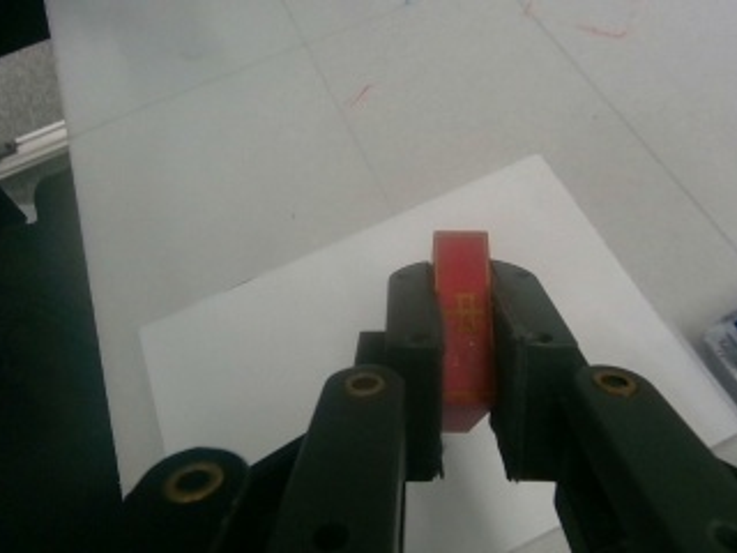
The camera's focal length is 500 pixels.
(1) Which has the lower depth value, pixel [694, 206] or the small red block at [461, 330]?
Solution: the small red block at [461, 330]
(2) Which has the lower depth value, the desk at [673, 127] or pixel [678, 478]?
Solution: pixel [678, 478]
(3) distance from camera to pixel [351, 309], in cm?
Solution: approx. 16.1 cm
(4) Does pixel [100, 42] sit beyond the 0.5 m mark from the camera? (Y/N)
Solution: N
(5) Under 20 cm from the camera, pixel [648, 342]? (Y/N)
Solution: Y
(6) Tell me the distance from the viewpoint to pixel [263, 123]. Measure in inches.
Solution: approx. 8.0 in
